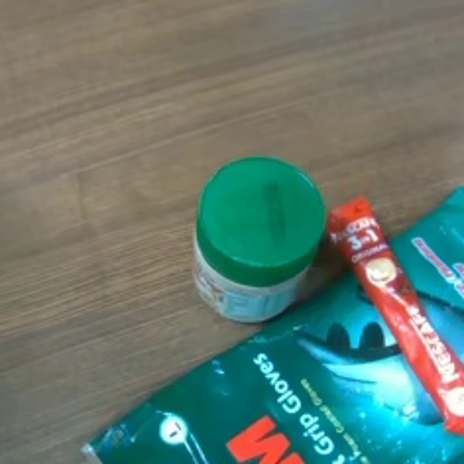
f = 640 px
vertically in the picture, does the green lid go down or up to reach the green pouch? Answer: down
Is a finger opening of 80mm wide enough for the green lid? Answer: yes
